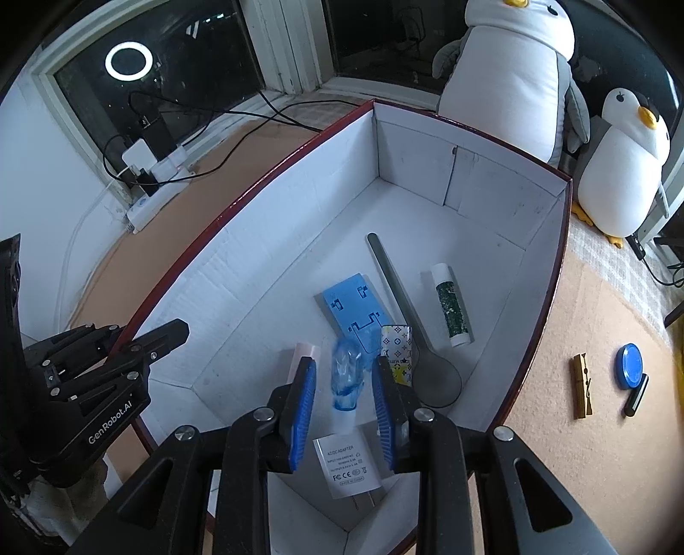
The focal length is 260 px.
Relative to the camera, the grey spoon at [436, 378] sits at a depth of 18.0 centimeters.
The segment joining the patterned lighter at [398, 346] and the grey spoon at [436, 378] has a length of 3.9 centimeters.
Relative to the camera, the blue plate at [355, 312] sits at a depth of 20.9 centimeters.
The depth of the white adapter at [346, 465] is 14.6 centimeters.
The estimated depth of the white-green tube at [449, 308] from the camera is 19.3 centimeters.
The distance between the lens and the patterned lighter at [398, 346] is 18.5 centimeters.
The distance of the white-green tube at [449, 308] from the blue plate at [355, 312] is about 7.5 centimeters.
